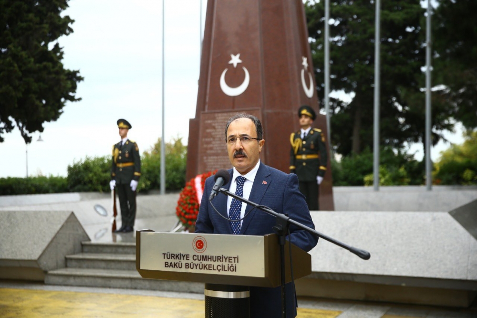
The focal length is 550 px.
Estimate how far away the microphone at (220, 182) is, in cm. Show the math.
Edges: (219, 169), (213, 198)
Real size across the line of sight ≈ 12.0 cm
Apparent size = √((219 − 213)² + (198 − 169)²) = 30 px
Distance = focal length × real size / apparent size = 550 × 12.0 / 30 = 220.0 cm
